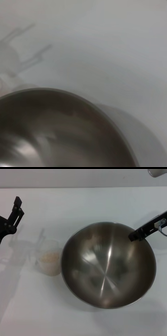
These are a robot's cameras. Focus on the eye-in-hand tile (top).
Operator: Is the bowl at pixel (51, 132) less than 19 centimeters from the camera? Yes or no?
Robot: No.
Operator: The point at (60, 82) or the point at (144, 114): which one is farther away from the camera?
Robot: The point at (60, 82).
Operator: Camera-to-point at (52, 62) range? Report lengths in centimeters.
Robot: ~36.6 centimeters.
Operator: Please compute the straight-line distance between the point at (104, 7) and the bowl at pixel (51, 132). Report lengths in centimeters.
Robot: ~25.3 centimeters.
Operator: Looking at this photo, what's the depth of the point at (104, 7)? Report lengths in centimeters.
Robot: ~40.3 centimeters.
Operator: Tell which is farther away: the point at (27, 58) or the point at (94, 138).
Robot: The point at (27, 58).
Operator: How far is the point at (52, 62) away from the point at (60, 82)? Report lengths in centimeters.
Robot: ~4.5 centimeters.
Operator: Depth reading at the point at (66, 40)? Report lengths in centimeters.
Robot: ~38.3 centimeters.
